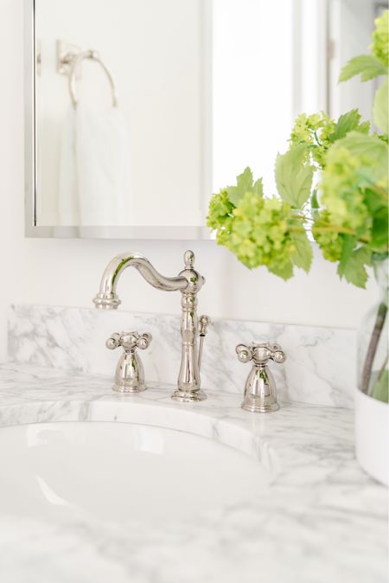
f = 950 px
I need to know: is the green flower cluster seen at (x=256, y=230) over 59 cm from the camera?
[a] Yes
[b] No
[a]

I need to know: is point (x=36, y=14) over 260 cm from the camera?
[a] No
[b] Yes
[a]

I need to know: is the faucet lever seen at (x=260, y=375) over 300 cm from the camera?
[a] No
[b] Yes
[a]

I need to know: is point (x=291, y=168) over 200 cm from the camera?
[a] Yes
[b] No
[b]

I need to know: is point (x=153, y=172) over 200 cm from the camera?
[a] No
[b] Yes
[a]

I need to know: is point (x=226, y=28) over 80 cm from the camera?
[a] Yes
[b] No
[a]

